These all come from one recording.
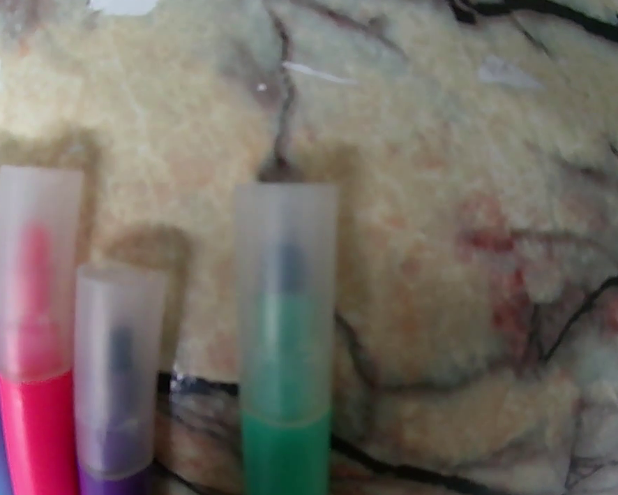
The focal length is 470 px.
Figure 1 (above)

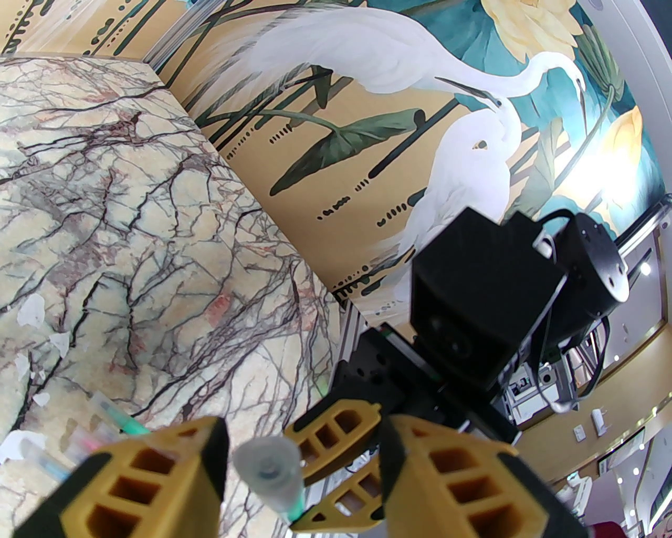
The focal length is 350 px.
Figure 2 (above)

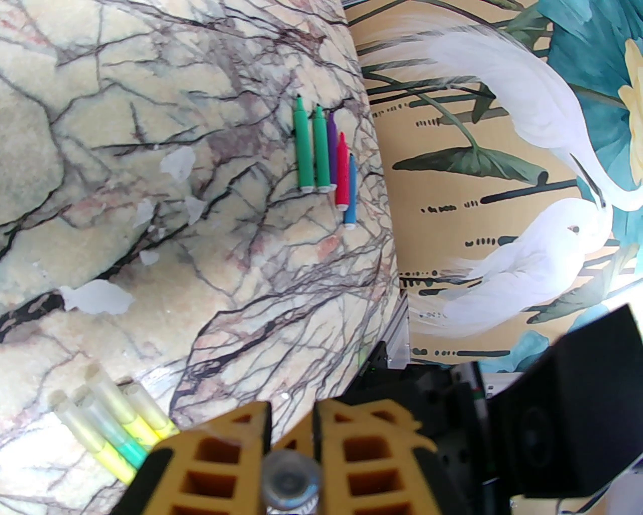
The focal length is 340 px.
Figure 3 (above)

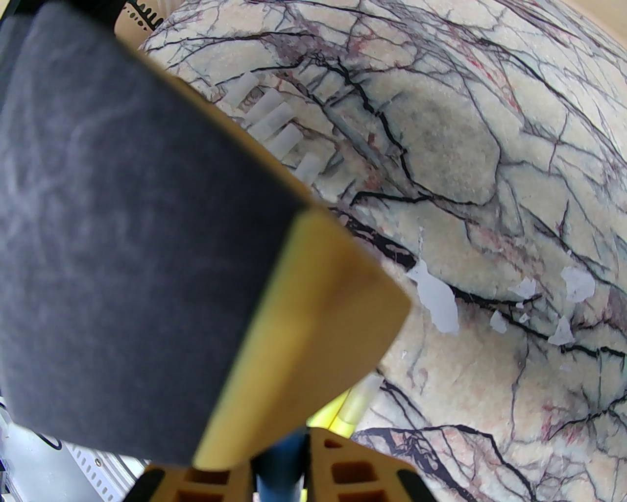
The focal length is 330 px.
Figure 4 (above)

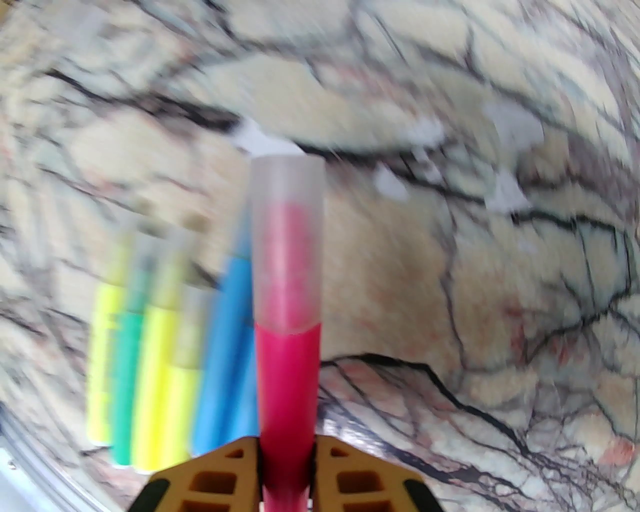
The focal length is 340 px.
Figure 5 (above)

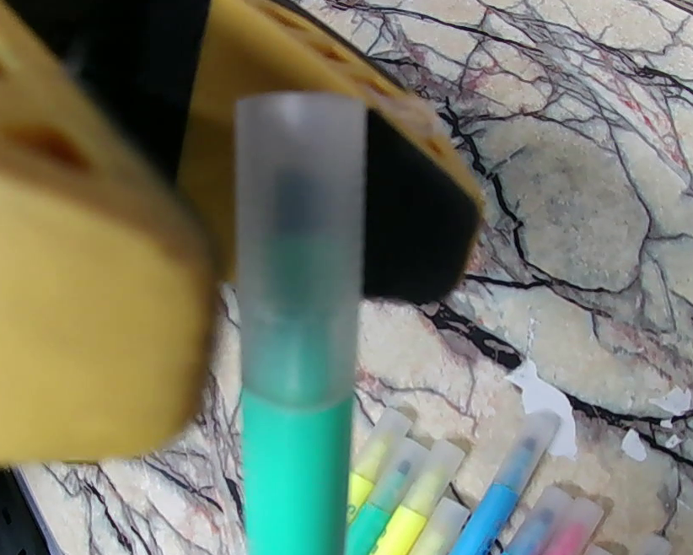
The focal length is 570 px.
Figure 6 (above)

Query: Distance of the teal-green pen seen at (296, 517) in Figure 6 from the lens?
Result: 7 cm
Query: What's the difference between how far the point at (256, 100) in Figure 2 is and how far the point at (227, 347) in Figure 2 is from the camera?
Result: 28 cm
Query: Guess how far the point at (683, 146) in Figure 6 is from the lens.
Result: 29 cm
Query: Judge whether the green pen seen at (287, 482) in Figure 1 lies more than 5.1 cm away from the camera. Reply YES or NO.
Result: YES
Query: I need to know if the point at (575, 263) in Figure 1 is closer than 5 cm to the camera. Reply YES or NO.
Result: NO
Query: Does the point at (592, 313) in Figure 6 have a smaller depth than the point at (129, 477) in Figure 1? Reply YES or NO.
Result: NO
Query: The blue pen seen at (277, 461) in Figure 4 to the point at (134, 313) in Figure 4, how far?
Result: 7 cm
